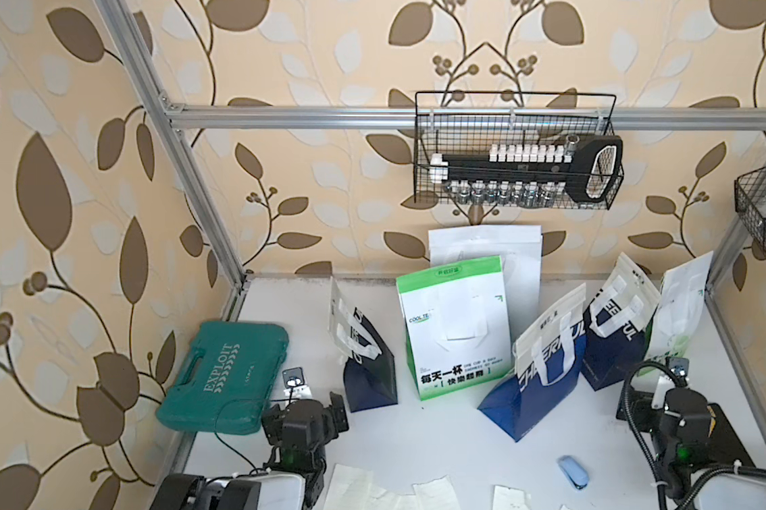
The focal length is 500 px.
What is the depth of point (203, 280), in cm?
114.6
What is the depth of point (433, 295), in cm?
89.8
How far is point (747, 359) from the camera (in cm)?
112.4
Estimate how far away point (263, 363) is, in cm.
100.9
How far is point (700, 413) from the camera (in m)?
0.690
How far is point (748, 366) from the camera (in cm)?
111.4
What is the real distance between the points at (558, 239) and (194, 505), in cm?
94.7
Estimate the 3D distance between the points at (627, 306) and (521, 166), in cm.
31.7
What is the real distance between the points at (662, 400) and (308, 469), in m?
0.530
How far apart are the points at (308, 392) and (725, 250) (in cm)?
99.4
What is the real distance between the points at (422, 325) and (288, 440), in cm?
31.4
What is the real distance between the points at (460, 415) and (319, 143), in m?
0.615
